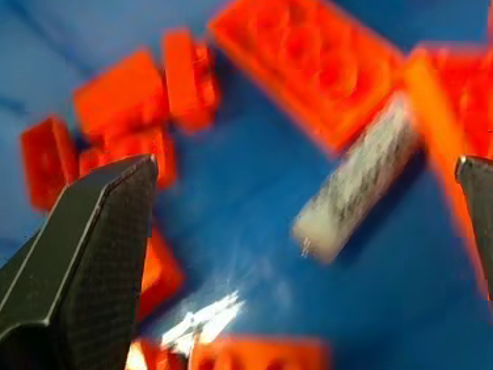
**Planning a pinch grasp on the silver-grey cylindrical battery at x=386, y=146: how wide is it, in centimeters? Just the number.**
1.4

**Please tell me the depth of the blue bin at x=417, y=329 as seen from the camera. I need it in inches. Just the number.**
5.1

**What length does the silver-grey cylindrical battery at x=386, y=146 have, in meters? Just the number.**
0.048

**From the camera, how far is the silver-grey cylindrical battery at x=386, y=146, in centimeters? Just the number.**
14.2

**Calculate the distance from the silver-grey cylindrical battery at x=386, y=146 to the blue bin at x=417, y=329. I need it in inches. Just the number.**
1.9

